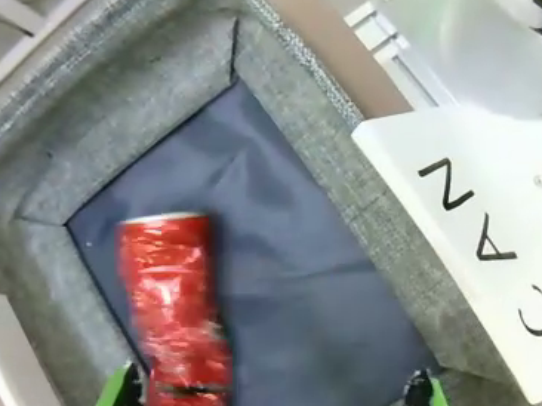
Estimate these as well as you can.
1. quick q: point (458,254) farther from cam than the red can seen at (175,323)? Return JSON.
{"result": false}
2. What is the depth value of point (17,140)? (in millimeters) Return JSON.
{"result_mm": 290}
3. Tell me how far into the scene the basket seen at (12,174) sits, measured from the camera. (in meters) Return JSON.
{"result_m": 0.312}
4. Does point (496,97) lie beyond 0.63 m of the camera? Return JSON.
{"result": false}
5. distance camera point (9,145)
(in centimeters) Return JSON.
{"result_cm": 28.9}
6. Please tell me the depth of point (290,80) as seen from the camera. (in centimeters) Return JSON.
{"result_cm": 30.7}
